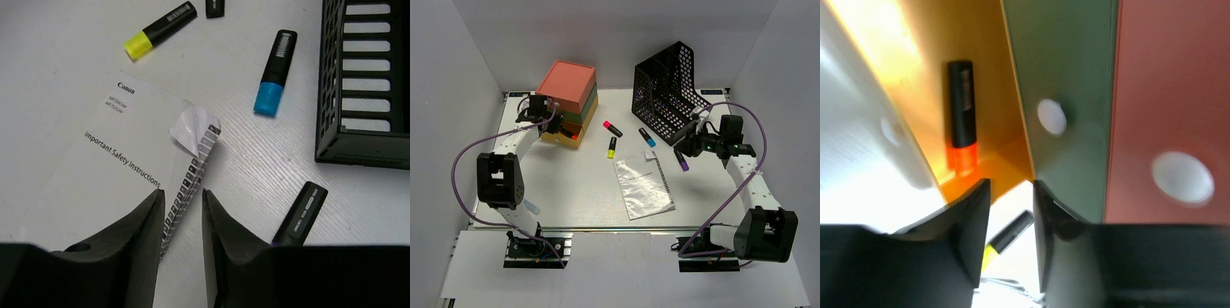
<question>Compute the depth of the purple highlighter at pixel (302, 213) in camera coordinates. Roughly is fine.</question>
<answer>29 cm</answer>
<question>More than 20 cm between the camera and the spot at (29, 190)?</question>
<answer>Yes</answer>
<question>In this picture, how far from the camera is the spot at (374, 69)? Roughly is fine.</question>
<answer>32 cm</answer>
